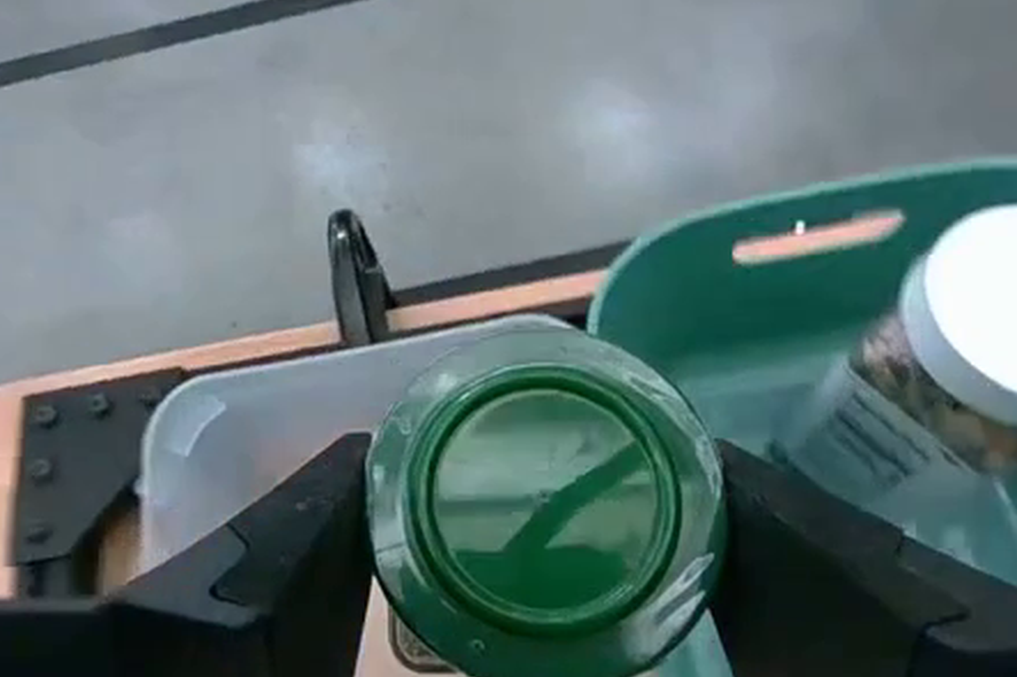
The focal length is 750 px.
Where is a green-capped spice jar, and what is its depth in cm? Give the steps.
Pixel: (547, 483)
Edge pixels: (370, 525), (720, 497)
Size in pixels = sqrt((720 - 370)**2 + (525 - 497)**2) = 351 px
Real size ~ 4.1 cm
Distance = focal length * real size / size in pixels = 750 * 4.1 / 351 = 8.8 cm
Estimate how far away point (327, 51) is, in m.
1.52
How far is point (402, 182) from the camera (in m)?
1.35
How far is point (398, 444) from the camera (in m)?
0.09
